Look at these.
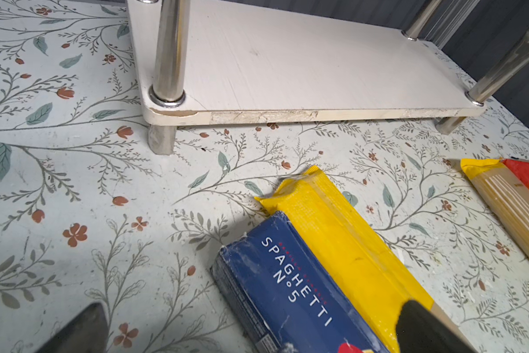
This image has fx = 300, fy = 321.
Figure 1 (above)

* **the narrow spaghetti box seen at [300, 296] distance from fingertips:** 12 centimeters
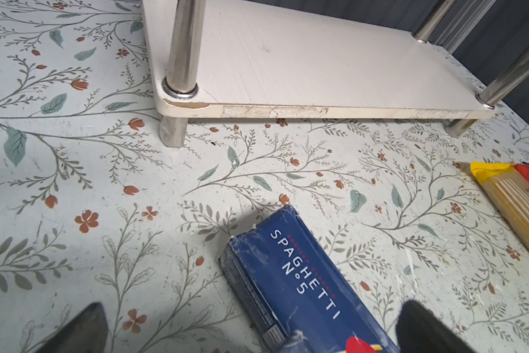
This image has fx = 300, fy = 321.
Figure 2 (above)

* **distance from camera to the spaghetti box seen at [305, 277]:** 21 centimeters
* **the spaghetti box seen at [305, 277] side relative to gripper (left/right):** Right
